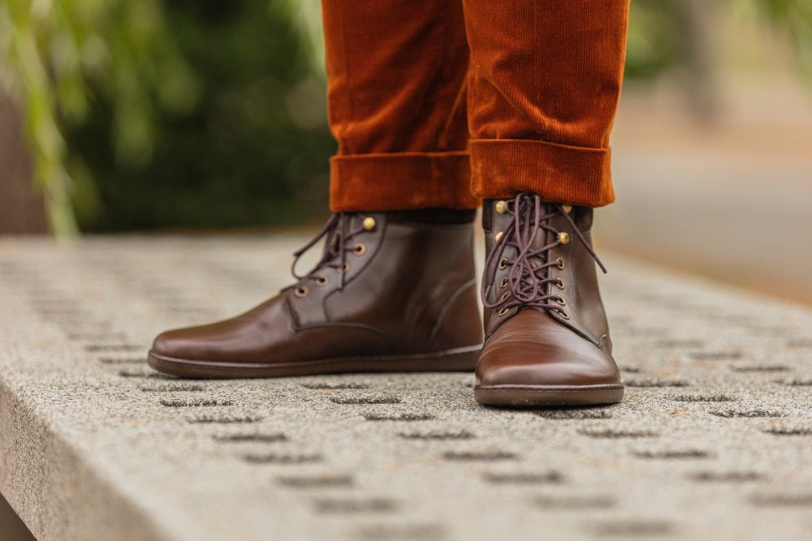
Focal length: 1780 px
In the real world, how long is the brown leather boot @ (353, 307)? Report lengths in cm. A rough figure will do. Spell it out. twenty-nine centimetres
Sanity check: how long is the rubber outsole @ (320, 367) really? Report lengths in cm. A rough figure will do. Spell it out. twenty-eight centimetres
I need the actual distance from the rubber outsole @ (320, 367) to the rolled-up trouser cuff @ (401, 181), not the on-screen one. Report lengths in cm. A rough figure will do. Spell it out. eighteen centimetres
